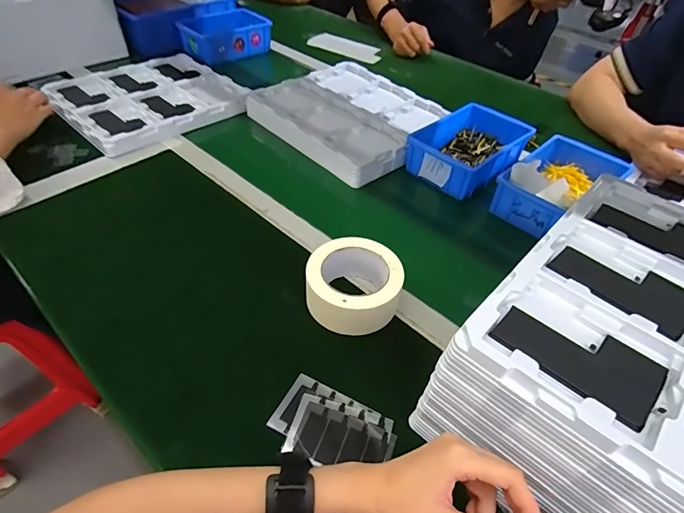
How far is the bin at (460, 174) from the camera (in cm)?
68.4
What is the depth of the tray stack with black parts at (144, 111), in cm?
77.2
